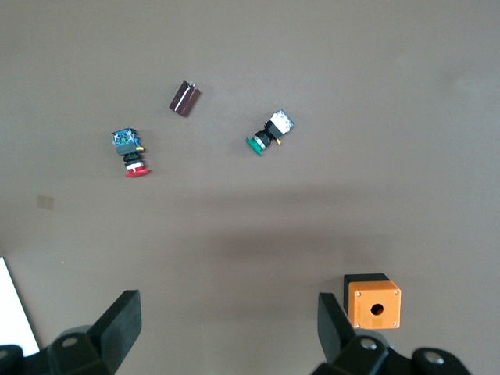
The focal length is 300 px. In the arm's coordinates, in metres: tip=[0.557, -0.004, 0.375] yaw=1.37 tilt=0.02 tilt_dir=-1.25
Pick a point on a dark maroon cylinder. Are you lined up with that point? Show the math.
Dark maroon cylinder: at (186, 97)
Where the gripper would land: (248, 195)
Offset right in the picture ≈ -0.097 m
Offset up in the picture ≈ 0.167 m
Picture right, in the arm's axes = (cos(yaw), sin(yaw)) = (cos(1.37), sin(1.37)) = (0.199, 0.980)
Picture up, in the arm's axes = (-sin(yaw), cos(yaw)) = (-0.980, 0.199)
Move = offset right × picture right + offset up × picture up = -0.097 × (0.199, 0.980) + 0.167 × (-0.980, 0.199) = (-0.183, -0.062) m
Target = tip + move = (0.557, -0.004) + (-0.183, -0.062) = (0.374, -0.066) m
Length of the move = √((-0.183)² + (-0.062)²) = 0.193 m
Lined up (within 0.02 m)? 0.193 ≥ 0.02, so no
